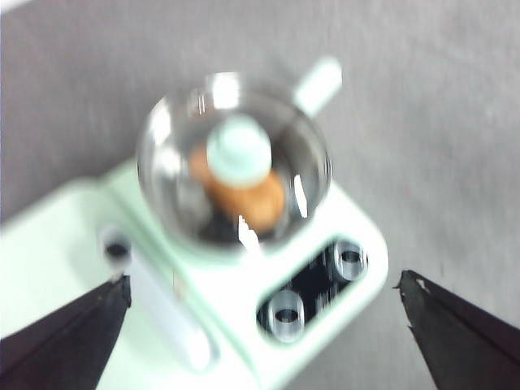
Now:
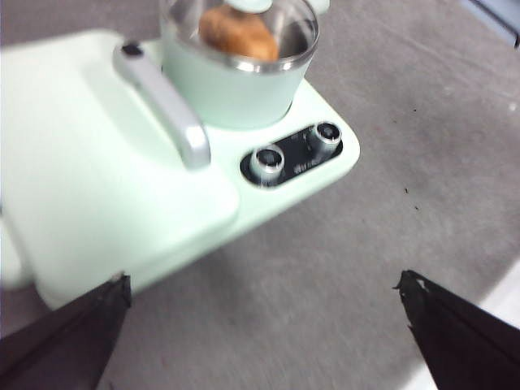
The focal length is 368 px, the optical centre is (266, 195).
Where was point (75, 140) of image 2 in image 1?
hidden
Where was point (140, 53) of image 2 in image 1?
[126, 252]
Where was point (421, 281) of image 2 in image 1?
on the gripper
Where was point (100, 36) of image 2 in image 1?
[81, 197]
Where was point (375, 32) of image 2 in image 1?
[400, 44]
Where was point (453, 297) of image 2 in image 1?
on the gripper
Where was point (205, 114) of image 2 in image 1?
[211, 264]
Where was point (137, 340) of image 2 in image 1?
out of view
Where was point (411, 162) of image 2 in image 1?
[447, 231]
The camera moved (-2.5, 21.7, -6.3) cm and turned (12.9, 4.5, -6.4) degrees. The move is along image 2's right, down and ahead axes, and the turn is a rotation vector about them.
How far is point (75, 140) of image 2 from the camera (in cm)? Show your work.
Same point in image 1: hidden, so can't triangulate
Estimated depth ≈ 30.9 cm
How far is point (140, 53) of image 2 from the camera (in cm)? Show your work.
Same point in image 1: (126, 252)
Lens distortion: small
Without the rotation = (126, 252) rotated by (-12.9, -4.5, 6.4) degrees = (71, 325)
Shift in y = 325 − 53 = 272 px
Pixels from centre = 325 − 195 = 130 px
Depth = (focal length × move down − pixels from centre × move ahead) / shift = (368 × 21.7 − 130 × (-6.3)) / 272 = (7985.6 − (-819)) / 272 = 8804.6 / 272 = 32.4 cm
